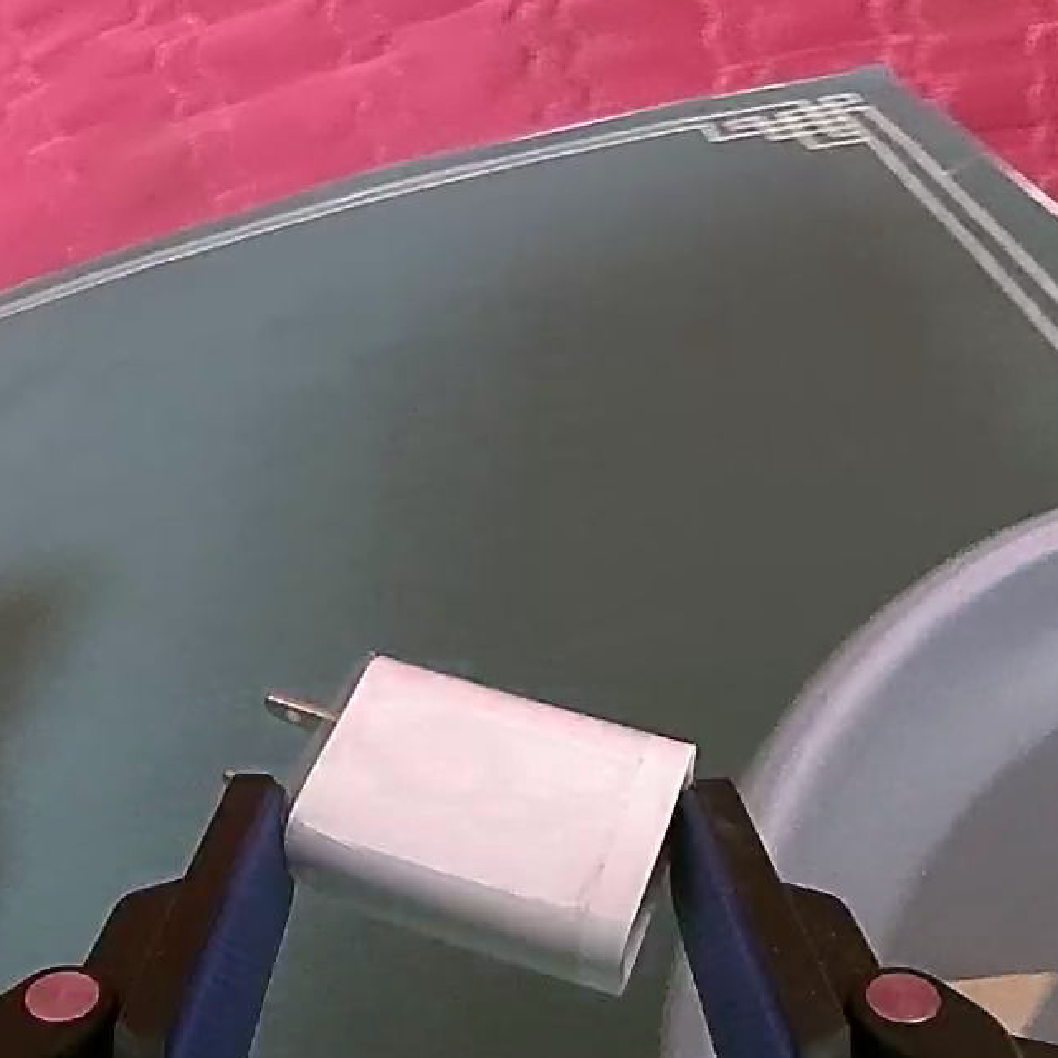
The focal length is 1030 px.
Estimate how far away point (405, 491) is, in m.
0.312
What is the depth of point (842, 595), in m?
0.236
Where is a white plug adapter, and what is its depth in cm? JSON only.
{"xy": [491, 838], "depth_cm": 10.9}
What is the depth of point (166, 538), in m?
0.327
